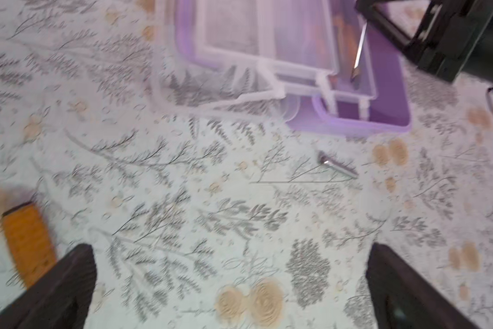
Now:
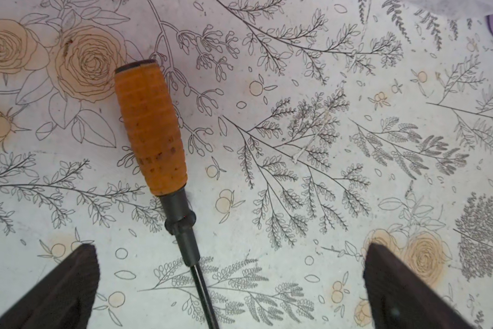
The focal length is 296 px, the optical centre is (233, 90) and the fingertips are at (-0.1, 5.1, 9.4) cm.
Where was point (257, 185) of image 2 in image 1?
[123, 274]
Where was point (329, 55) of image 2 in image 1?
[172, 165]
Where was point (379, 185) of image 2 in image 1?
[222, 250]
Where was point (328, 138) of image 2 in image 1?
[177, 225]
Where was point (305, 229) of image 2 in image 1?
[166, 300]
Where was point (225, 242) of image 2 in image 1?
[100, 326]
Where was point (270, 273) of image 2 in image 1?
out of view
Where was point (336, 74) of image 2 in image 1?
[178, 177]
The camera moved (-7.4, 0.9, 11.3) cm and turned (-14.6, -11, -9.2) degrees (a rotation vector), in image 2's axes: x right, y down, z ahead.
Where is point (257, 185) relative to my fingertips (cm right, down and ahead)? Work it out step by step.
Same point in image 1: (123, 274)
Lens distortion: small
Without the rotation = (123, 274) rotated by (14.6, 11, 9.2) degrees = (174, 164)
Shift in x = 174 − 257 = -83 px
Pixels from centre = 174 − 233 = -59 px
Depth = (focal length × move right − pixels from centre × move ahead) / shift = (296 × (-7.4) − (-59) × 11.3) / (-83) = (-2190.4 − (-666.7)) / (-83) = -1523.7 / (-83) = 18.4 cm
Right of the camera ≈ 1.5 cm
Down from the camera ≈ 5.5 cm
From the fingertips = (right, down, depth) − fingertips = (1.5, 5.5, 18.4) − (-0.1, 5.1, 9.4) = (1.6, 0.4, 9.0) cm
If I closed now, would that point be between the fingertips? no
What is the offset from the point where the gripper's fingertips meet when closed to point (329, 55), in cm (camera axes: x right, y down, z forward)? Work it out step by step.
Same point in image 1: (172, 165)
Lens distortion: small
Without the rotation = (172, 165) rotated by (14.6, 11, 9.2) degrees = (226, 82)
Shift in x = 226 − 329 = -103 px
Pixels from centre = 226 − 233 = -7 px
Depth = (focal length × move right − pixels from centre × move ahead) / shift = (296 × (-7.4) − (-7) × 11.3) / (-103) = (-2190.4 − (-79.1)) / (-103) = -2111.3 / (-103) = 20.5 cm
Right of the camera = (x − centre x) × depth / focal length = (329 − 233) × 20.5 / 296 = 6.6 cm
Down from the camera = (y − centre y) × depth / focal length = (55 − 90) × 20.5 / 296 = -2.4 cm
From the fingertips = (right, down, depth) − fingertips = (6.6, -2.4, 20.5) − (-0.1, 5.1, 9.4) = (6.7, -7.5, 11.1) cm
If I closed now, would that point be between the fingertips? no
